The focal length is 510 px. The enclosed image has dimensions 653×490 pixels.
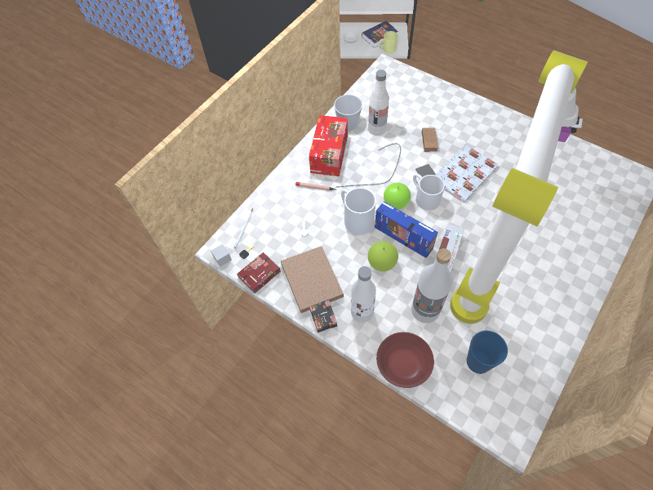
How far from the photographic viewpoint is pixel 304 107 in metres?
1.98

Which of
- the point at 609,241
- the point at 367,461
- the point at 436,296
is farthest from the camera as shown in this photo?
the point at 367,461

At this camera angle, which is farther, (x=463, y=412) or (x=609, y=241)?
(x=609, y=241)

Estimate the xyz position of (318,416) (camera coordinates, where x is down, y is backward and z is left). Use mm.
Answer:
(694, -2068, 31)

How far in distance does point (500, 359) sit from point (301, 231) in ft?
2.10

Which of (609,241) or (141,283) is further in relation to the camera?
(141,283)

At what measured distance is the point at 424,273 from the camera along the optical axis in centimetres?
117.8

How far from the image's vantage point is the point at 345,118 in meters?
1.60

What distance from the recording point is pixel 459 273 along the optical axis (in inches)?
55.28

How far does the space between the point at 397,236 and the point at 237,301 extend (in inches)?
44.08

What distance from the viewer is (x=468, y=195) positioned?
1.52m

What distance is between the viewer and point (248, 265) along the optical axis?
141.0cm

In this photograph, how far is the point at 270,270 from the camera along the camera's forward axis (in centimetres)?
140.0

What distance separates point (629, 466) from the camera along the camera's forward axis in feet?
6.34

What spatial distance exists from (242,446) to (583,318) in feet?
4.47

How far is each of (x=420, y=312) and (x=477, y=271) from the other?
221mm

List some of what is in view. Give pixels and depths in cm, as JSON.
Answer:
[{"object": "box", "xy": [405, 229], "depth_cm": 138.9}, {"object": "bottle", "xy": [379, 105], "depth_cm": 155.1}, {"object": "cube", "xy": [221, 255], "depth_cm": 141.5}]

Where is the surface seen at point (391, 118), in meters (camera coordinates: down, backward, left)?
(-0.424, -1.703, -0.217)
